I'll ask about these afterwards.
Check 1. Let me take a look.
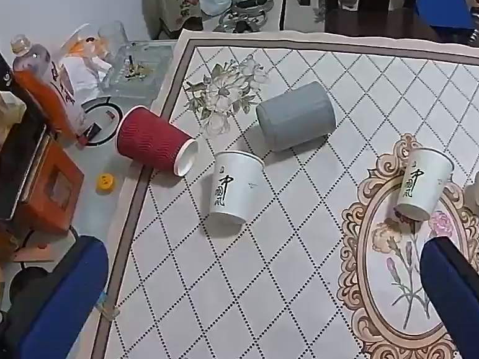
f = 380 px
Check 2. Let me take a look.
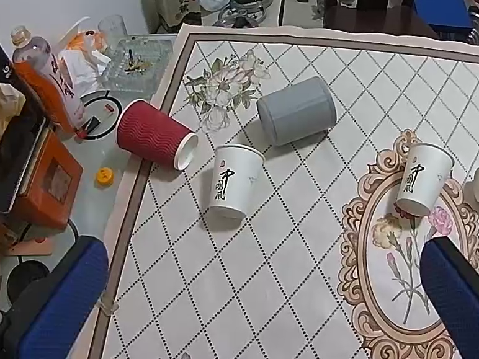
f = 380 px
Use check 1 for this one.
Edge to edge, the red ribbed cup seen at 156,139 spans 8 centimetres.
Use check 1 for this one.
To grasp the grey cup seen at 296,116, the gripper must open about 11 centimetres.
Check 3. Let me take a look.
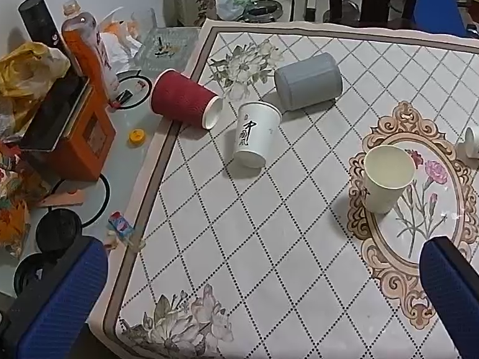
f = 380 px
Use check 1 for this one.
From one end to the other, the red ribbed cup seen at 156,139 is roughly 13 centimetres.
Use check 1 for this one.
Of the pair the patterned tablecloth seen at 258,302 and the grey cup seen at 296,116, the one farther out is the grey cup.
